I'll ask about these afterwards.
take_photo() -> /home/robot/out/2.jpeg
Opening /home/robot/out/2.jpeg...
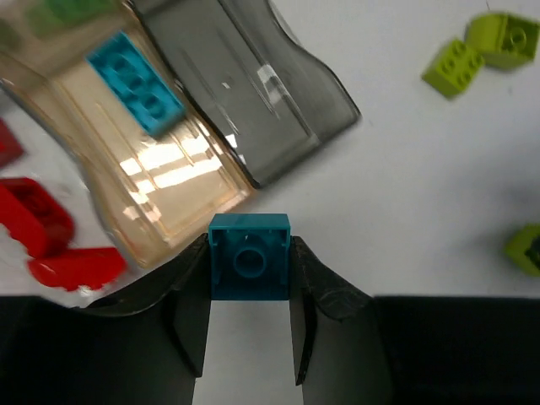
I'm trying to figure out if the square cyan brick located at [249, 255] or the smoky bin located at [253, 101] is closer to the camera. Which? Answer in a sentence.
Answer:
Of the square cyan brick located at [249, 255] and the smoky bin located at [253, 101], the one in front from the camera's view is the square cyan brick.
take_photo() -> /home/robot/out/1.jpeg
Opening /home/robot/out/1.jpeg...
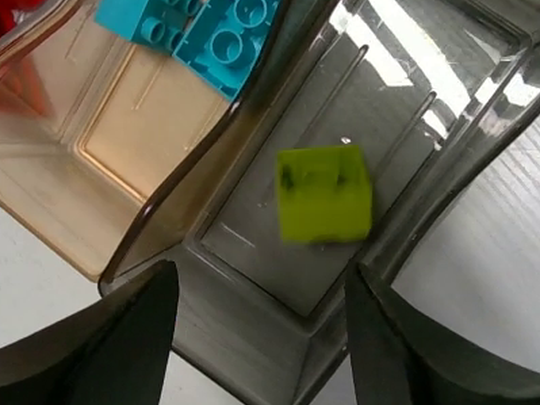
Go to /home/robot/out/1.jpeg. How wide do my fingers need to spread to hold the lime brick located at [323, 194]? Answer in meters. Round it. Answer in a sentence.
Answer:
The width of the lime brick located at [323, 194] is 0.04 m.
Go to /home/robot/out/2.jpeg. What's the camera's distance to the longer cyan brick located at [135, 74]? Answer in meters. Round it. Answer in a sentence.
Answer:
The distance from the camera to the longer cyan brick located at [135, 74] is 0.22 m.
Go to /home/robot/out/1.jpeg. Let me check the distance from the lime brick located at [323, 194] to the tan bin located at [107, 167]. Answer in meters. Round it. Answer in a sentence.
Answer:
The tan bin located at [107, 167] lies at a distance from the lime brick located at [323, 194] of about 0.11 m.
